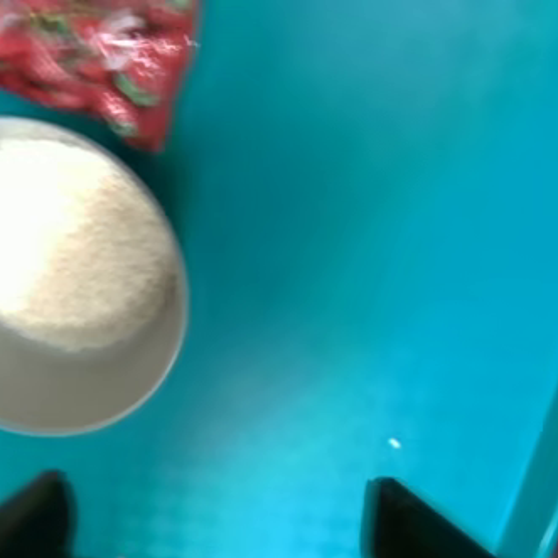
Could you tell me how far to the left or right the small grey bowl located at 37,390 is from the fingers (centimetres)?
left 7.8 cm
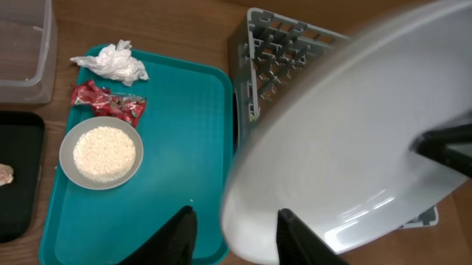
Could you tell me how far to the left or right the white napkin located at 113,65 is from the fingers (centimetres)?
left 22.6 cm
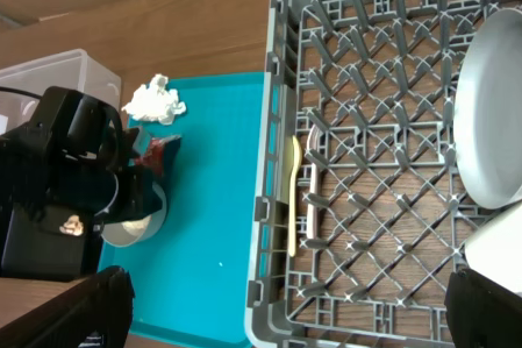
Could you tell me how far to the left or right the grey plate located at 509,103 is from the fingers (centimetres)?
right 21.2 cm
